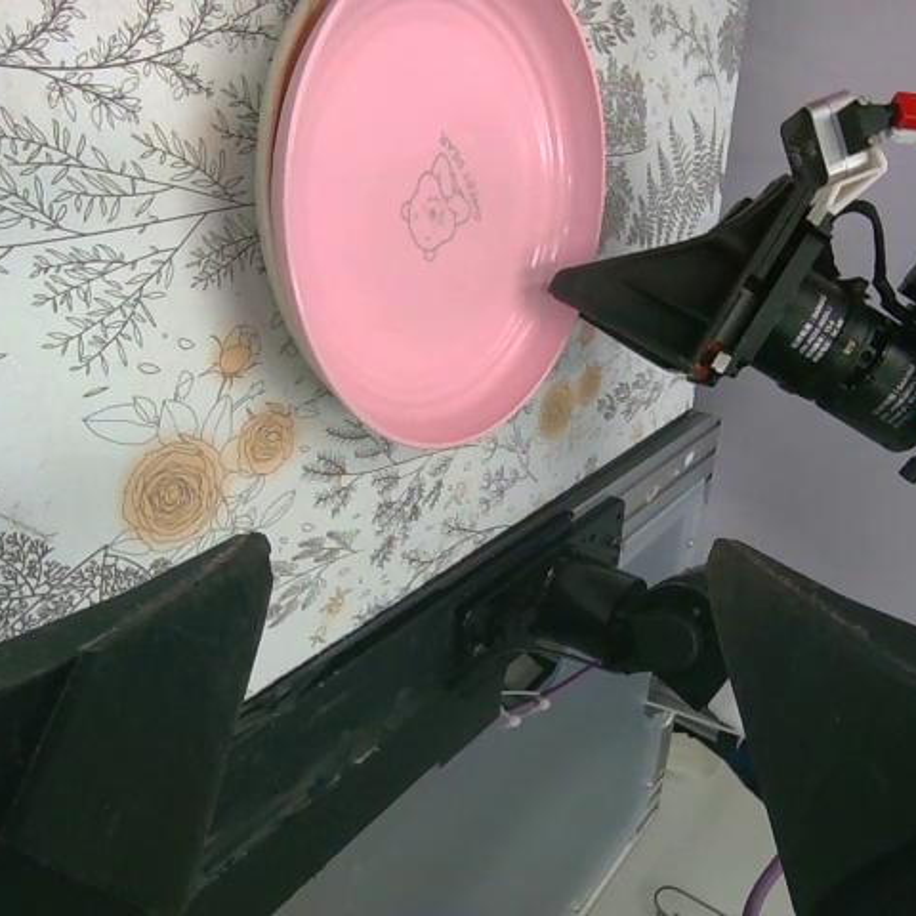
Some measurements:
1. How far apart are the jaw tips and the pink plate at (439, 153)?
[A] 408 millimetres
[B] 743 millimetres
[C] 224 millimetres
[C] 224 millimetres
